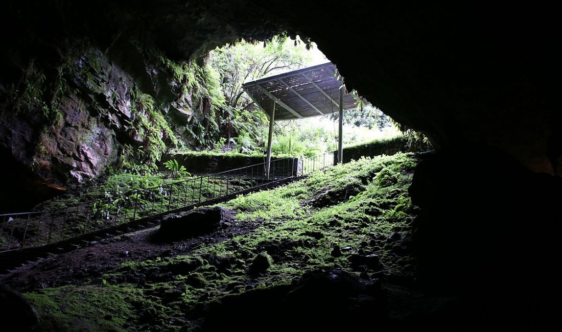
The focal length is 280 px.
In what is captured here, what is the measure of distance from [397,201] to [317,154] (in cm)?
958

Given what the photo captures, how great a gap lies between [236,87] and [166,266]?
57.4 ft

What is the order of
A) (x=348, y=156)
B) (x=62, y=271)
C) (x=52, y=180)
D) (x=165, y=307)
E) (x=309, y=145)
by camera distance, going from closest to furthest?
(x=165, y=307), (x=62, y=271), (x=52, y=180), (x=348, y=156), (x=309, y=145)

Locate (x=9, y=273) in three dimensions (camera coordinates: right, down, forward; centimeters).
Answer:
(-539, 213, 557)

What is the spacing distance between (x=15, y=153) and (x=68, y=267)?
467 cm

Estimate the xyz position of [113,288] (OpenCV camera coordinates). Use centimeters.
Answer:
(-238, 174, 398)

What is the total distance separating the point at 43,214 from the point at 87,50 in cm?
542

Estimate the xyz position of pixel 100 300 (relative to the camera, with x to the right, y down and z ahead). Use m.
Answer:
(-2.27, 1.68, 3.52)

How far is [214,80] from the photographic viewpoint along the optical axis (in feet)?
53.7

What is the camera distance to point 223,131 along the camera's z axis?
1700 cm

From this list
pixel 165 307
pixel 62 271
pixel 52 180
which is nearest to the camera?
pixel 165 307

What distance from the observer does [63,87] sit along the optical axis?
8.94 m

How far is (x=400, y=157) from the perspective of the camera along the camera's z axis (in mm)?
8328

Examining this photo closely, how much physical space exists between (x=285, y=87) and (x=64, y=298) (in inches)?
407

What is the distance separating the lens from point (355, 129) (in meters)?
23.6

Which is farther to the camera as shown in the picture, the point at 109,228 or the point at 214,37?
the point at 214,37

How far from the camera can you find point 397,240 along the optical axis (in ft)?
14.6

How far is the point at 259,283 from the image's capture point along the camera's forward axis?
3928 millimetres

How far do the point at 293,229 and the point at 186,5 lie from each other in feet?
20.7

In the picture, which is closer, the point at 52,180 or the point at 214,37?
the point at 52,180

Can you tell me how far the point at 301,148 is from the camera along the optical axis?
14766 millimetres

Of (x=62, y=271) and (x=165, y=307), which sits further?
(x=62, y=271)

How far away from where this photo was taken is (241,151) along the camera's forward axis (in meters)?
16.2
